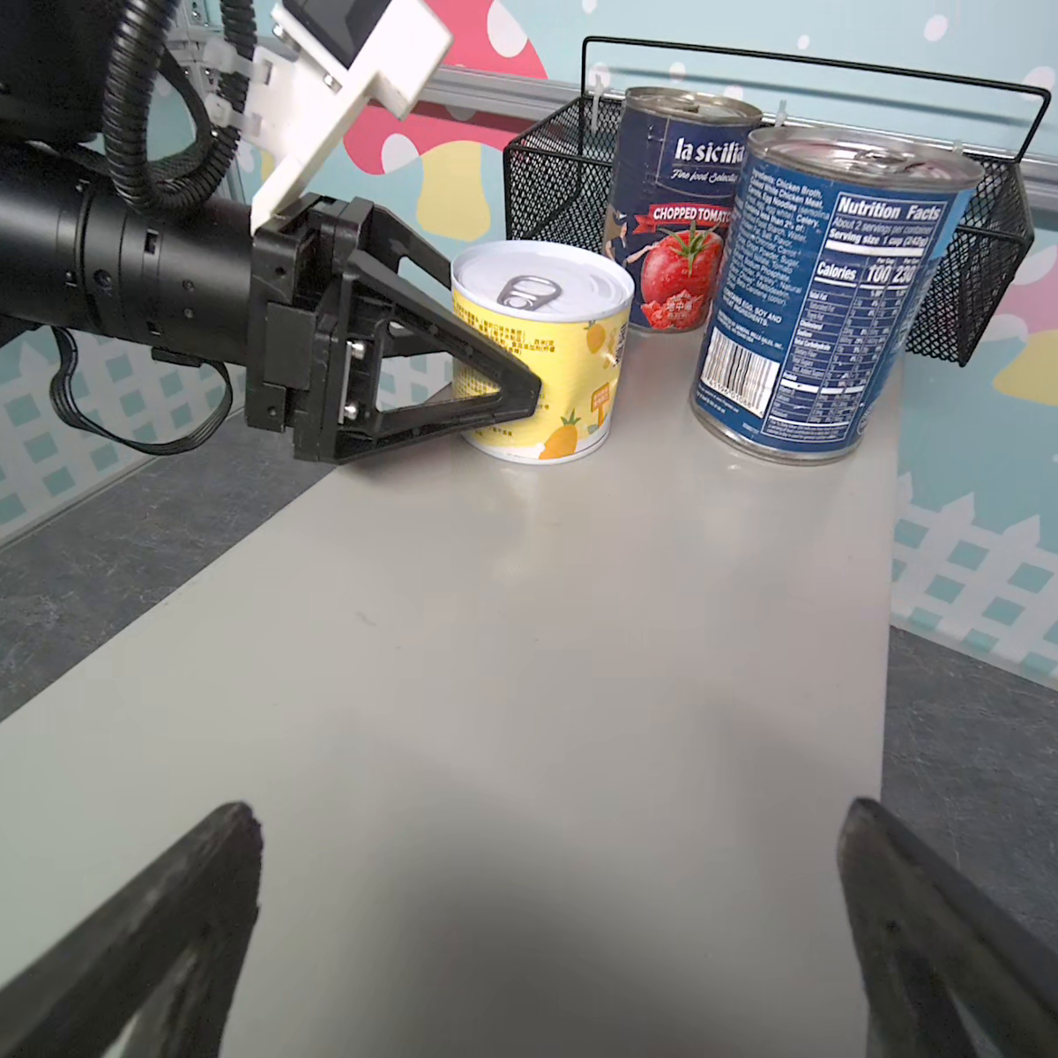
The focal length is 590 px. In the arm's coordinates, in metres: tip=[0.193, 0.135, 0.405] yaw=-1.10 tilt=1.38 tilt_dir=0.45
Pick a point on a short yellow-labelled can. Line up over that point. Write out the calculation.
Short yellow-labelled can: pixel (542, 358)
Where the gripper would land: (524, 959)
Offset right in the image ~ 0.000 m
Offset up in the image ~ 0.166 m
Image right, in the arm's axes = (cos(yaw), sin(yaw)) = (cos(-1.10), sin(-1.10)) = (0.454, -0.891)
Image up, in the arm's axes = (-sin(yaw), cos(yaw)) = (0.891, 0.454)
Move = offset right * image right + offset up * image up = 0.000 * (0.454, -0.891) + 0.166 * (0.891, 0.454) = (0.148, 0.075) m
Target = tip + move = (0.193, 0.135) + (0.148, 0.075) = (0.341, 0.210) m
Distance to move = sqrt(0.148**2 + 0.075**2) = 0.166 m
Lined up already (within 0.02 m)? 0.166 >= 0.02, so no
